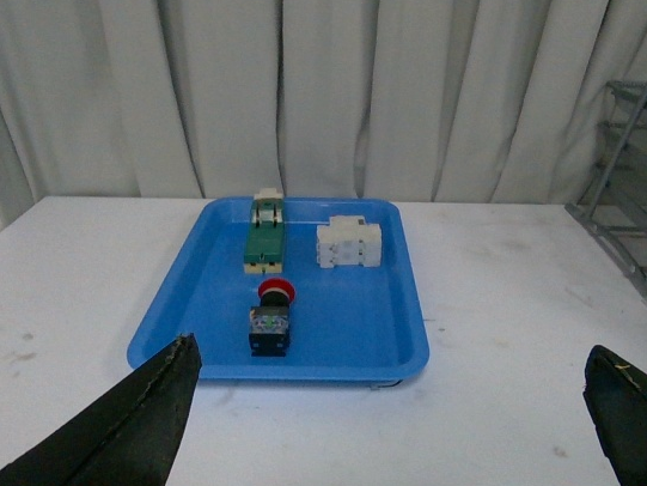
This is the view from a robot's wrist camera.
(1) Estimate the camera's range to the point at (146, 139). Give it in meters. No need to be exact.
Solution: approx. 0.68 m
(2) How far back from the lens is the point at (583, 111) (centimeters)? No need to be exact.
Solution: approx. 63 cm
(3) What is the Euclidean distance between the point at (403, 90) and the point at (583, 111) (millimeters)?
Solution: approx. 249 mm
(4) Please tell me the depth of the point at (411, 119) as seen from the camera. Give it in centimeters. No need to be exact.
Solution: approx. 65 cm
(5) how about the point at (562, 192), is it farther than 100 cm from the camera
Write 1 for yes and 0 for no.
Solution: 0
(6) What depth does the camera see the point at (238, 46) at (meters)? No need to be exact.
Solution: approx. 0.61 m
